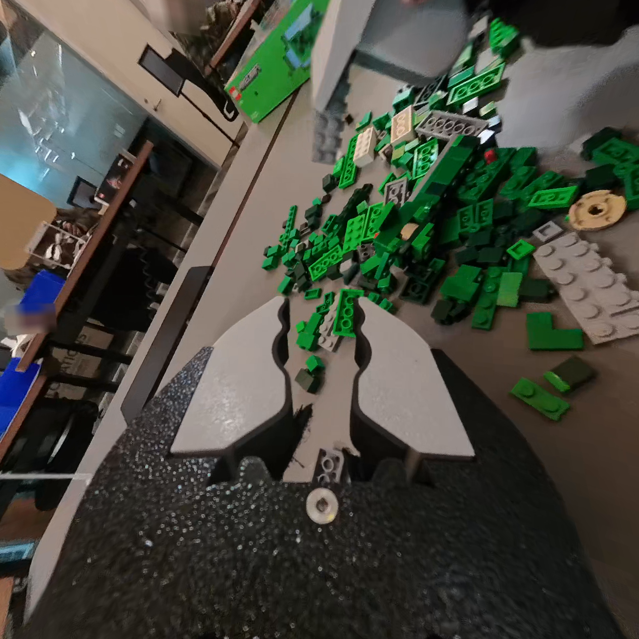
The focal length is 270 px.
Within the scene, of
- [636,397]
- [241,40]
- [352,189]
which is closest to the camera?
[636,397]

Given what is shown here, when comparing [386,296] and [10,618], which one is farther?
[10,618]

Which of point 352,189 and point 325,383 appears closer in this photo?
point 325,383

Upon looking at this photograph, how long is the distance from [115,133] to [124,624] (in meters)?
4.30

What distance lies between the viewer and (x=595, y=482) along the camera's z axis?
8.7cm

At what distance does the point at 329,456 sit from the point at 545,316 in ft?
0.40

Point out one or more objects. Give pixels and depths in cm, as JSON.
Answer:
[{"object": "grey table", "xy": [496, 369], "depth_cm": 11.6}, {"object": "small grey plate", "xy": [330, 463], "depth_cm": 14.7}, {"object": "large grey plate", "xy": [587, 287], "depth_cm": 10.4}, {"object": "green L-shaped plate", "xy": [549, 331], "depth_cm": 10.7}, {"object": "green box", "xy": [276, 62], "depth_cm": 42.7}]

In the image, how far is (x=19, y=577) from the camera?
41.1cm

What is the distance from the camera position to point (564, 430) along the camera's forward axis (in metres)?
0.10

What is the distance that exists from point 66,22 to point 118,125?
33.69 inches

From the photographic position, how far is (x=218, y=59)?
2.00 m

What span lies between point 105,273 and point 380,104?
1.51 m

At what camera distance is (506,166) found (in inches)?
5.60

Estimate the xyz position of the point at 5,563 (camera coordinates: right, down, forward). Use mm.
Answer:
(-1668, 1295, 1424)

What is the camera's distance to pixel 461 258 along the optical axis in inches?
5.46

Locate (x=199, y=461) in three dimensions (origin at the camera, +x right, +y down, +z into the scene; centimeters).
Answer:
(-2.7, 3.2, 6.1)

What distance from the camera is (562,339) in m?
0.10

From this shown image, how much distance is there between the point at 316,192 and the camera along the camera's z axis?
28.2 cm
